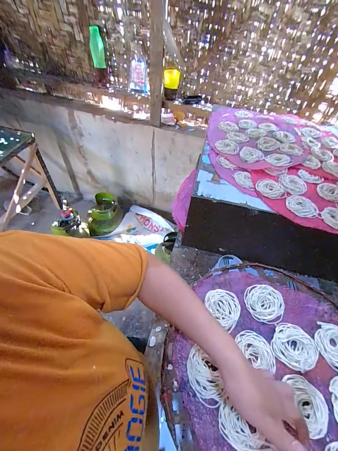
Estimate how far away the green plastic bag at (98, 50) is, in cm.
107.3
